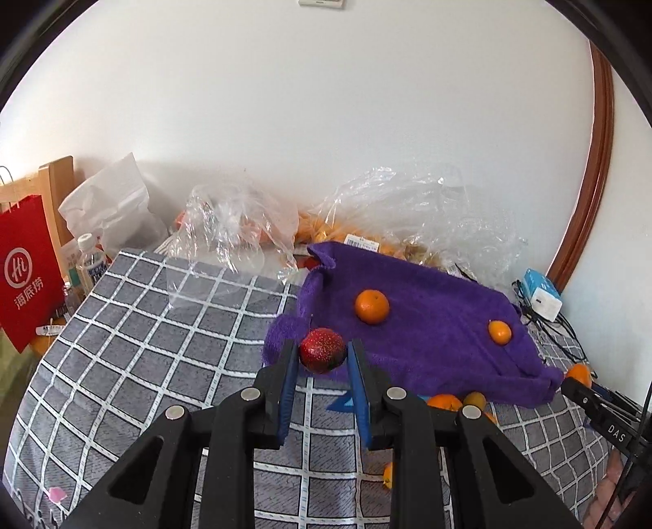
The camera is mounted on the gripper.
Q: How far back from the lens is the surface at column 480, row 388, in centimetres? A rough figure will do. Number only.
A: 21
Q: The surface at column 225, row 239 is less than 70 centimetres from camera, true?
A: yes
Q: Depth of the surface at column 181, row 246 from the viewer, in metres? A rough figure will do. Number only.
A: 0.29
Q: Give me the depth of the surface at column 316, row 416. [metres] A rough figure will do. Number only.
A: 0.19
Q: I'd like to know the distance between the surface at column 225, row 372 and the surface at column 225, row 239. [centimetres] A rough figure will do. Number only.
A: 18
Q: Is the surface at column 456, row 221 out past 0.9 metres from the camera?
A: no
